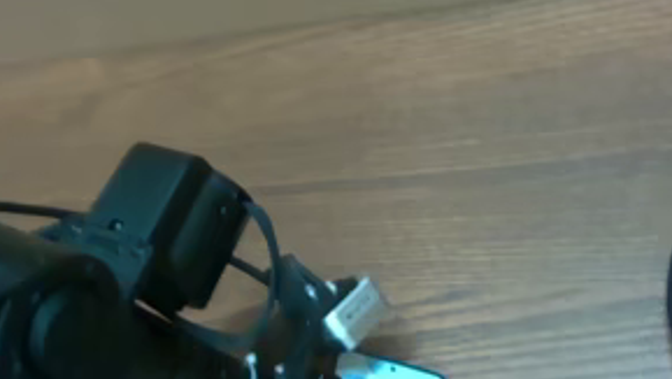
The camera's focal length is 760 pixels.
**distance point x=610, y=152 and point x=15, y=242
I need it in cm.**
The distance is about 38.9 centimetres.

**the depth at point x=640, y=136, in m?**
Around 0.516 metres.

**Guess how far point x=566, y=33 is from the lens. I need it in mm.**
Roughly 583 millimetres from the viewpoint.

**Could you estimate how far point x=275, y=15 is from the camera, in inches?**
Roughly 26.0 inches from the viewpoint.

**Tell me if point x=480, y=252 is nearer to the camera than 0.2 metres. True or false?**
false

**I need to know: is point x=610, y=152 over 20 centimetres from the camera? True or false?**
true

